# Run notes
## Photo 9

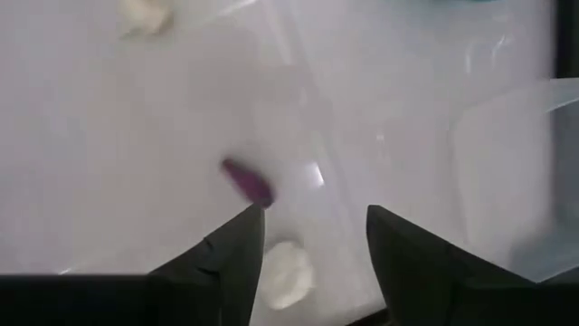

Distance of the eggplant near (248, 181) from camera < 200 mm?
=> Nope
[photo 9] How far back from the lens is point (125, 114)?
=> 231 mm
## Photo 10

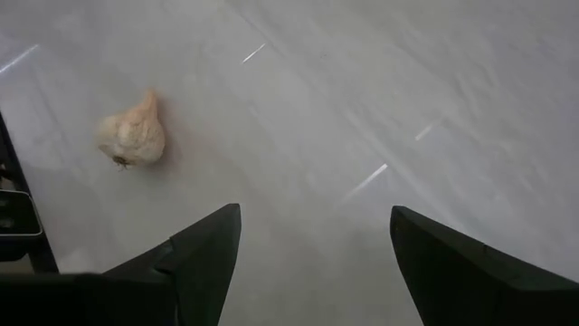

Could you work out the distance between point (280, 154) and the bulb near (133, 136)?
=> 95 mm
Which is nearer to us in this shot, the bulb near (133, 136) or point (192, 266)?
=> Point (192, 266)
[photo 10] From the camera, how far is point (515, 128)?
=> 164 mm
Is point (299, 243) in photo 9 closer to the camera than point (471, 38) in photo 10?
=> Nope
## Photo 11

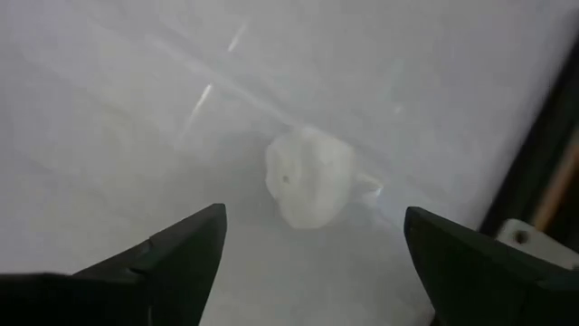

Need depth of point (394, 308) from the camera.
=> 209 mm
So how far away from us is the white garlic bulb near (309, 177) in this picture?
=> 198 mm
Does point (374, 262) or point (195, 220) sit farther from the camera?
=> Point (374, 262)
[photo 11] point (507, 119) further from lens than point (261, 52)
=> Yep
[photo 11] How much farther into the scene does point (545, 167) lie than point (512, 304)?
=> 155 mm
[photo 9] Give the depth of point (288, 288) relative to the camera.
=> 265 mm
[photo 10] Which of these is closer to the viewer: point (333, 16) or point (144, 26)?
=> Point (333, 16)
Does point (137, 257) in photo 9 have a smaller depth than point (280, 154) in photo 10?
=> Nope
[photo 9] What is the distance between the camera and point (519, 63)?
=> 275 mm
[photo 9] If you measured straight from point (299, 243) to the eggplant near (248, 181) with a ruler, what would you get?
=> 97 mm
